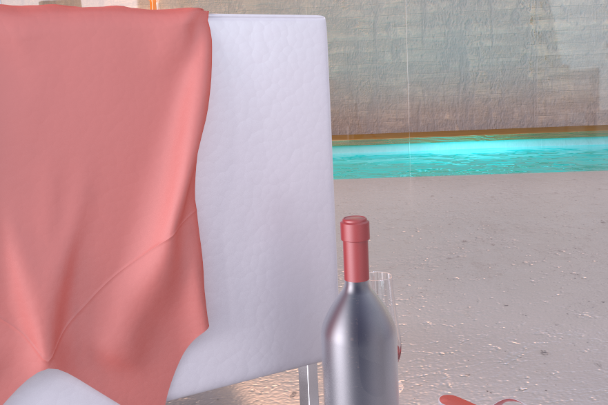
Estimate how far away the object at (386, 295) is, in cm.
123.4
